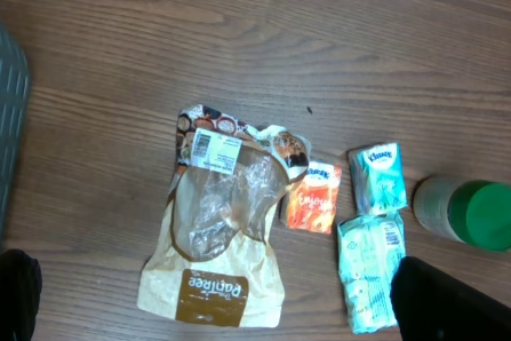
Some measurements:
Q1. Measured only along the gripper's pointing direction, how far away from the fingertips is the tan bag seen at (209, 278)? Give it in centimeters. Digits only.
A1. 20.5

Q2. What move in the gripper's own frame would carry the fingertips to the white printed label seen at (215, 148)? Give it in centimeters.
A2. right by 0.2 / down by 10.0 / forward by 26.6

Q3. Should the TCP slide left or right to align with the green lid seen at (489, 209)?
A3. right

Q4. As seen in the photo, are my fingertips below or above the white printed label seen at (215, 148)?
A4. Below.

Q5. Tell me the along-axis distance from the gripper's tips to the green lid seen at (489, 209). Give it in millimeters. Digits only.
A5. 217

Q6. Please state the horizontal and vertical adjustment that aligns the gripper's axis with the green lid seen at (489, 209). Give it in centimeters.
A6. right by 26.4 / down by 14.1

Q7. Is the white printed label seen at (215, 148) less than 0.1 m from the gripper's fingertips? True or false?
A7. False.

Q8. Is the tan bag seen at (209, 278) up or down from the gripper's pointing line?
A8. down

